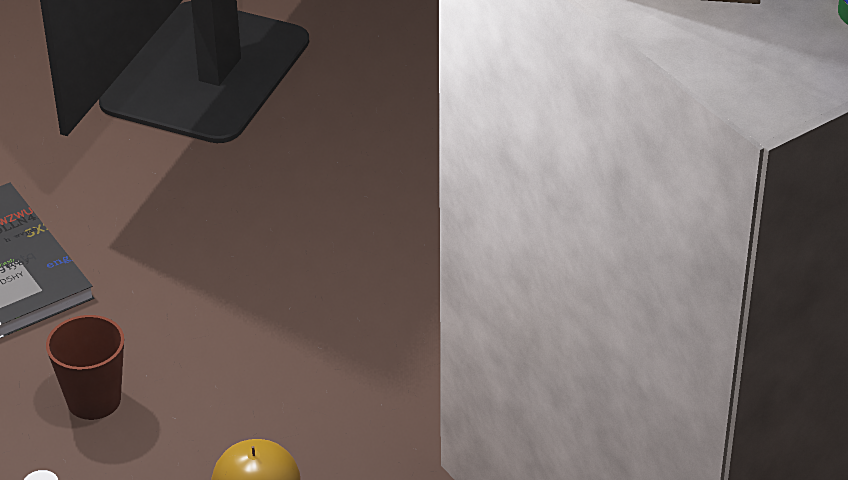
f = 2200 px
<question>I want to know how far the spot at pixel <151, 195> is from the camera.</question>
<answer>229 cm</answer>
<question>I'd like the distance from the camera to the cup located at <88, 364>.</question>
<answer>207 cm</answer>
<question>Give me the range from the camera to the spot at pixel <259, 281>.</question>
<answer>219 cm</answer>
<question>Need to know the nearer one: the spot at pixel <410, 385> or the monitor located at <172, 67>.</question>
<answer>the spot at pixel <410, 385></answer>
<question>How far off is the monitor located at <172, 67> from the cup located at <88, 364>?</question>
<answer>48 cm</answer>
<question>I need to know: is the spot at pixel <694, 163> nearer the camera than the spot at pixel <289, 37> is?</question>
<answer>yes</answer>
<question>How far off is the spot at pixel <730, 294> from whoever took this picture?</question>
<answer>148 cm</answer>
<question>how far away is the spot at pixel <686, 107> from the camera in this shot</question>
<answer>144 cm</answer>
